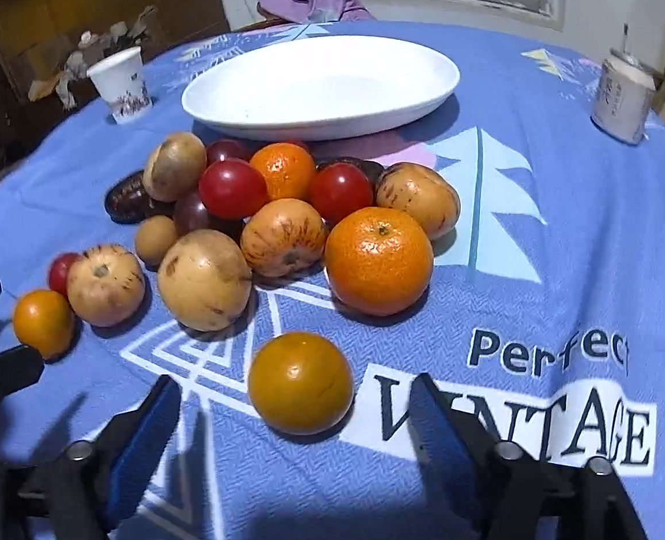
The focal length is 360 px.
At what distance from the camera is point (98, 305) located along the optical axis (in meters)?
0.146

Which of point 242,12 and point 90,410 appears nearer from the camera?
point 90,410

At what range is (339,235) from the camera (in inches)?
5.77

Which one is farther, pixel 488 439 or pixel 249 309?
pixel 249 309

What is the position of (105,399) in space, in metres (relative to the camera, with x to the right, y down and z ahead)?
(-0.107, 0.062, 0.136)

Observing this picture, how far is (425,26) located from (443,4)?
0.831 metres

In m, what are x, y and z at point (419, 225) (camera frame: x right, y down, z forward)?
(0.041, -0.021, 0.163)

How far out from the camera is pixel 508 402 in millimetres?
126

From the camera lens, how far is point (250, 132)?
23.1 centimetres

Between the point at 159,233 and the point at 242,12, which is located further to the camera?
the point at 242,12

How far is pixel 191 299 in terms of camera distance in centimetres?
13.9

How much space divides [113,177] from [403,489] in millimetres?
319

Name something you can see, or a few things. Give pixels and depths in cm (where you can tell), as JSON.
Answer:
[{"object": "blue-clothed table", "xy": [583, 249], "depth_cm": 17.5}, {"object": "empty white oval dish", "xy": [323, 87], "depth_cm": 32.6}, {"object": "paper cup", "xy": [121, 86], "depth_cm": 32.2}, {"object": "pale can", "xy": [623, 94]}]

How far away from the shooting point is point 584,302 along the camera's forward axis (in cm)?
14.9

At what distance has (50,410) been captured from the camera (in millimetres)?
129

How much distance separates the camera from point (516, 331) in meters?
0.147

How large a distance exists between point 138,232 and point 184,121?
198 millimetres

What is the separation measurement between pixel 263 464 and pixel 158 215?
0.156m
